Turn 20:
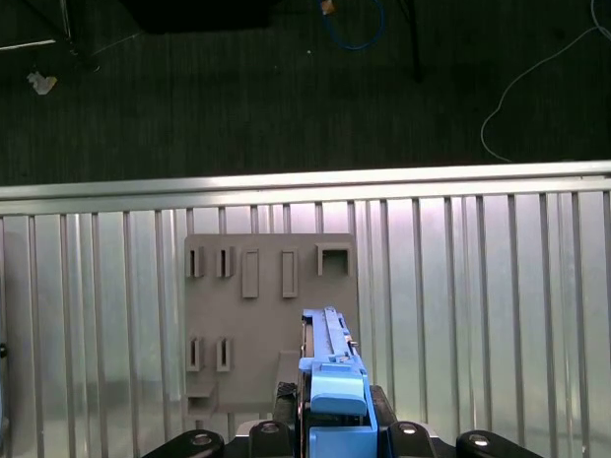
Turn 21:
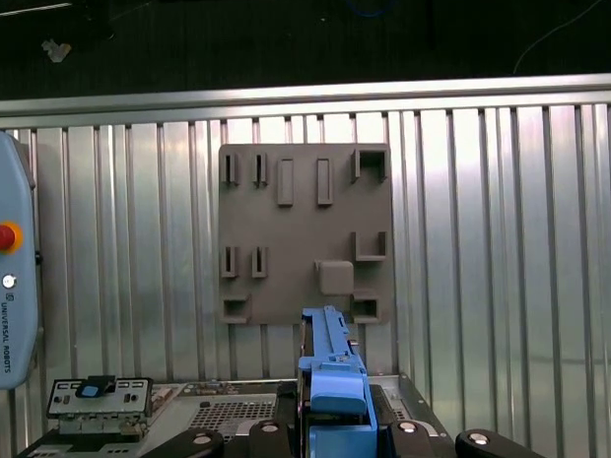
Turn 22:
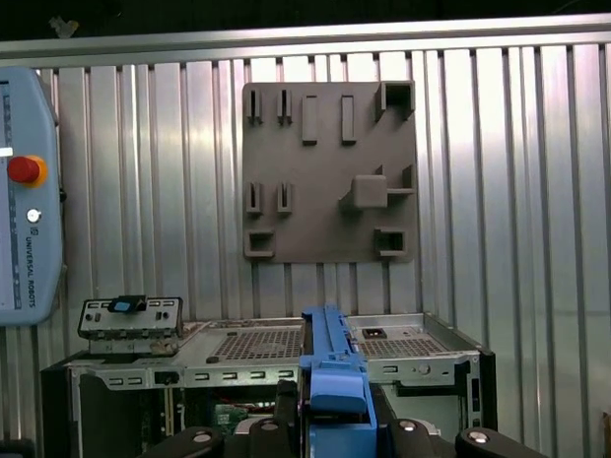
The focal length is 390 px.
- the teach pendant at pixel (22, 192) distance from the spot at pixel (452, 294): 515mm.
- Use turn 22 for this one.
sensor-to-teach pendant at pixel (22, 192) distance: 436mm.
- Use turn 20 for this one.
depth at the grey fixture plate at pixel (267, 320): 467mm.
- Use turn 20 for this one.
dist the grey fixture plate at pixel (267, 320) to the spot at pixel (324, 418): 358mm.
